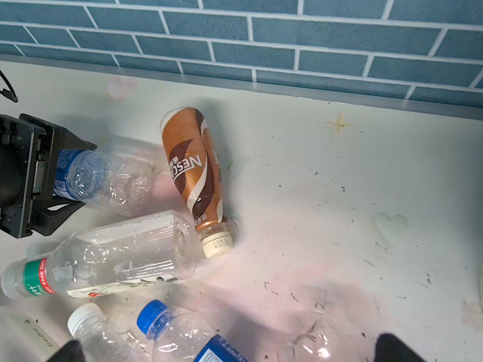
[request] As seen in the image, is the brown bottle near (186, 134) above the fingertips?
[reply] yes
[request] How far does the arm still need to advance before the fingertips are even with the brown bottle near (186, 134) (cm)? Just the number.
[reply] 26.3
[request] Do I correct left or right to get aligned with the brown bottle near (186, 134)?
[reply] left
